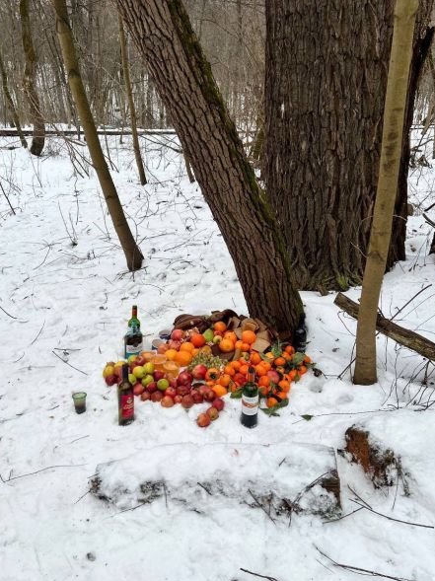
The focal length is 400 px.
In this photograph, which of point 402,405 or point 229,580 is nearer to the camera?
point 229,580

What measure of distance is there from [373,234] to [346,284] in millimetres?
1763

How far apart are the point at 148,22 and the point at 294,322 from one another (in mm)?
2394

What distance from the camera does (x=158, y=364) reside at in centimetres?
306

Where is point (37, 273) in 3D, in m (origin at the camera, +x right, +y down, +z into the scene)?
(-2.44, -0.23, 5.37)

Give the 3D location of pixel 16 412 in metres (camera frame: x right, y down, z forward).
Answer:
(-1.48, 0.90, 2.92)

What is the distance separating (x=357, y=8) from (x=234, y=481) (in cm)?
379

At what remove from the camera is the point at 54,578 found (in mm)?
1909

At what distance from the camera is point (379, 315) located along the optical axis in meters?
2.77

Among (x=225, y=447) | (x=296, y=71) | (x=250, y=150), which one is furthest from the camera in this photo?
(x=250, y=150)

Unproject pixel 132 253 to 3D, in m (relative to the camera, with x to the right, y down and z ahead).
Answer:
(-1.10, -0.49, 5.11)

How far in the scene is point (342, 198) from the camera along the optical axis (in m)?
3.80

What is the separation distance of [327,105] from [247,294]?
1.87 meters

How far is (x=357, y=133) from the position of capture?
361 centimetres

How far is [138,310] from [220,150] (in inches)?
82.1

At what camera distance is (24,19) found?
35.8 feet

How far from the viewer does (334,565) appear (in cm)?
189

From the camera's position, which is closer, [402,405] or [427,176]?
[402,405]

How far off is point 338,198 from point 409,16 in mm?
2064

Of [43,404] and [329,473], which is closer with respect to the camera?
[329,473]

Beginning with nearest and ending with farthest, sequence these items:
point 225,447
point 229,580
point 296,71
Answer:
point 229,580
point 225,447
point 296,71

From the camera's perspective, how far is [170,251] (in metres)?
5.66

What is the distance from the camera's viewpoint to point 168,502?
2.21 metres
